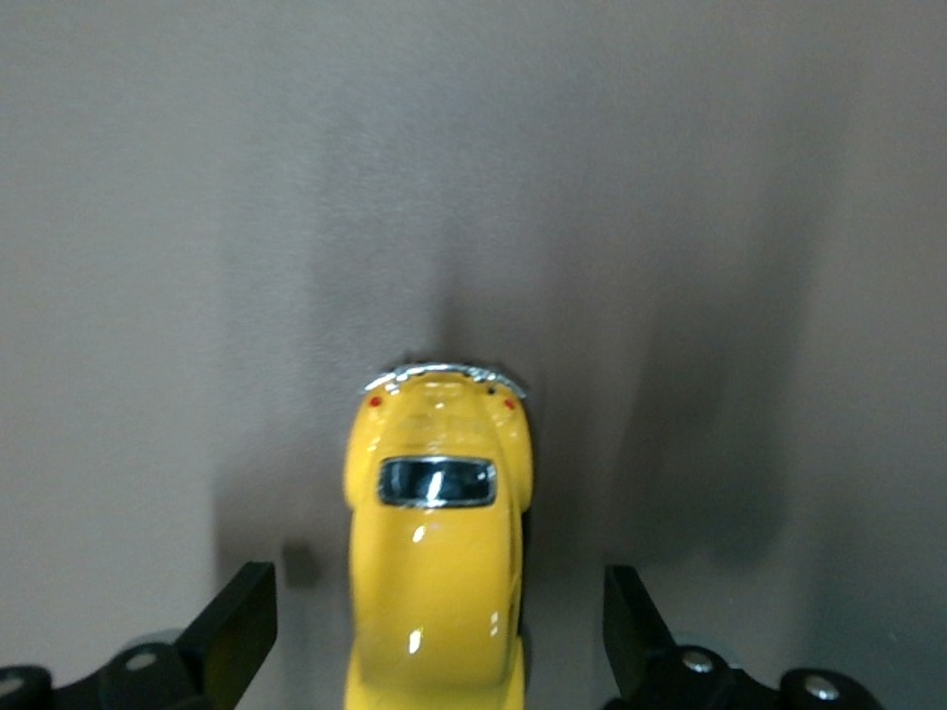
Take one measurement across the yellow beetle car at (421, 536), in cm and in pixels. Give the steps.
Actual span: about 3.7 cm
Edges: (351, 536), (521, 536)
Apparent span = 521 - 351 = 170 px
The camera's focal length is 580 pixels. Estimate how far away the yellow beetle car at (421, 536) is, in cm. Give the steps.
Distance = focal length * actual span / apparent span = 580 * 3.7 / 170 = 12.6 cm
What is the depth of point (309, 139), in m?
0.124
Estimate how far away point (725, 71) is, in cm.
12.2
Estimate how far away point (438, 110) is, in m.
0.123
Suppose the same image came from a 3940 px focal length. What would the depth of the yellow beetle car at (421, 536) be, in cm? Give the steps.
Distance = focal length * actual span / apparent span = 3940 * 3.7 / 170 = 85.8 cm
